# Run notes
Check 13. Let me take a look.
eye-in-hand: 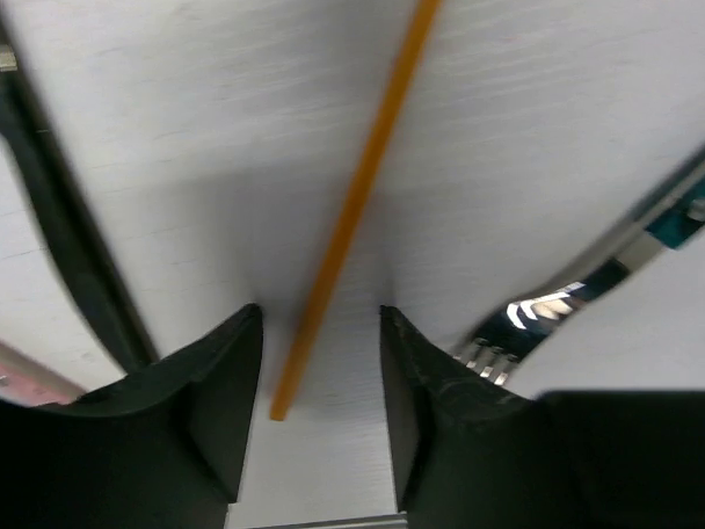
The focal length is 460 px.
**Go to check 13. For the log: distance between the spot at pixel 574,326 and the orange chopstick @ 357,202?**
Around 8.6 centimeters.

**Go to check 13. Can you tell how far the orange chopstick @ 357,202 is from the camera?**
Around 12.7 centimeters.

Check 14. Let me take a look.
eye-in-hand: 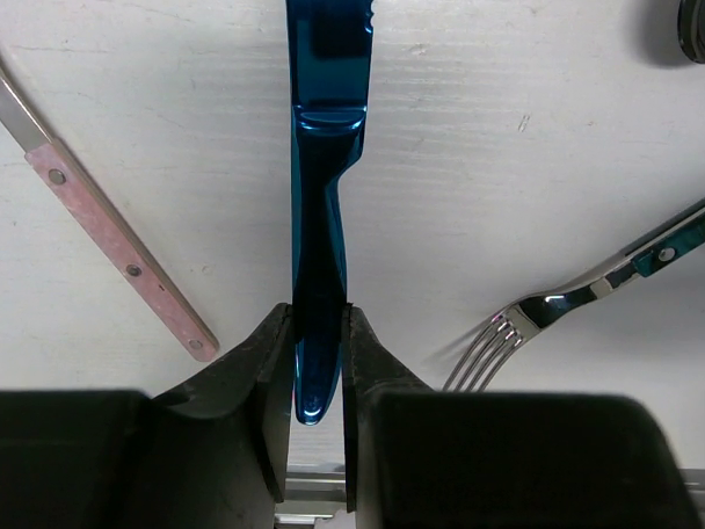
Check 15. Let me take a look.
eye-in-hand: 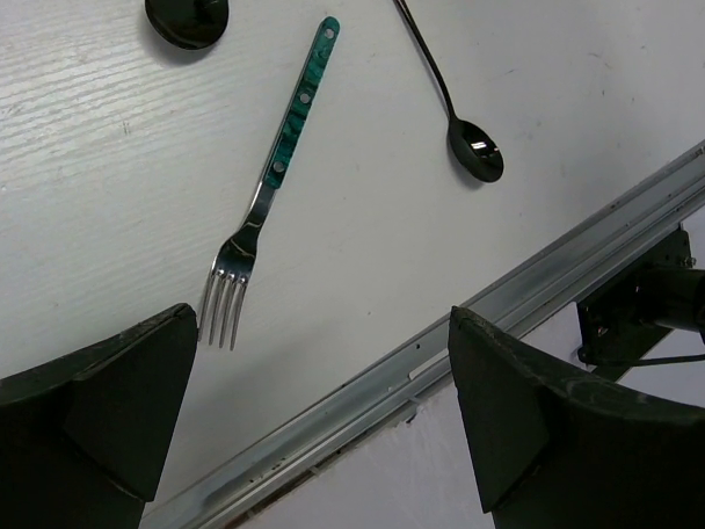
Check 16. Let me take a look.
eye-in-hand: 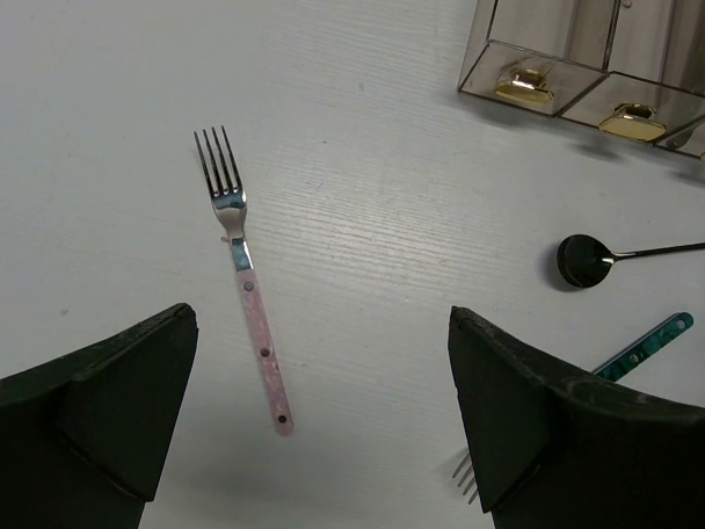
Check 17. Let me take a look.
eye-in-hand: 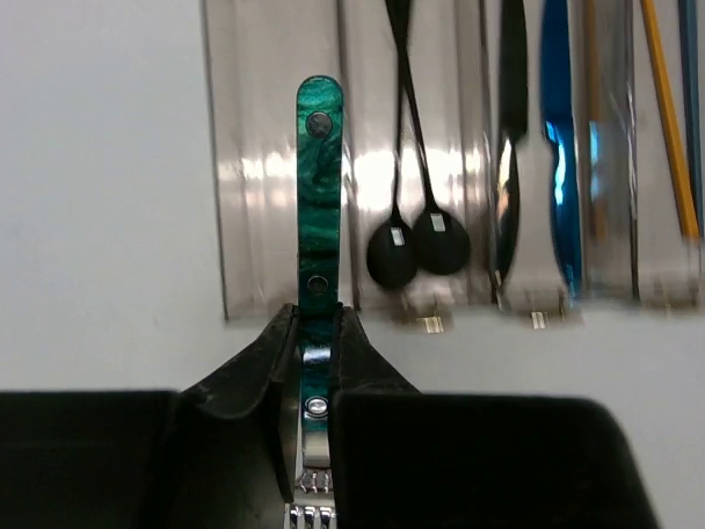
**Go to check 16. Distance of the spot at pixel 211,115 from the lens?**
Estimated at 33.1 centimeters.

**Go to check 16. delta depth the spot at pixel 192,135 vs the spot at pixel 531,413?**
Depth difference is 24.4 centimeters.

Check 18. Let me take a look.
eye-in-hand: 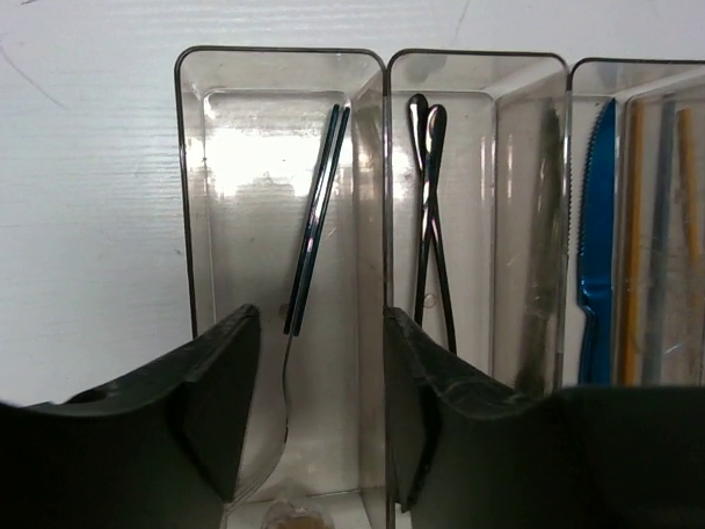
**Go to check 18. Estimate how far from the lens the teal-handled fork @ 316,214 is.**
23.6 centimeters or so.

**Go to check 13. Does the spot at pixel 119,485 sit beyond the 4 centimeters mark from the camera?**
Yes.

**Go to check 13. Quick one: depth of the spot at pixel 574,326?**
15.3 centimeters, roughly.

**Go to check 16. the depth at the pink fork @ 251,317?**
31.0 centimeters.

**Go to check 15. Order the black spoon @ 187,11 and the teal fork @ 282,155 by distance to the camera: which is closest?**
Should be the black spoon.

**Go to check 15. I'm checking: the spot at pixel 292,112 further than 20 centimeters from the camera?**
Yes.

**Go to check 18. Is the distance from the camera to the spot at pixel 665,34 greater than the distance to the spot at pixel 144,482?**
Yes.

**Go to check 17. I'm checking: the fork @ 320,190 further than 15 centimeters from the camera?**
No.

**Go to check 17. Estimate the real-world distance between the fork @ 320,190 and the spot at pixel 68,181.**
Just about 29.3 centimeters.

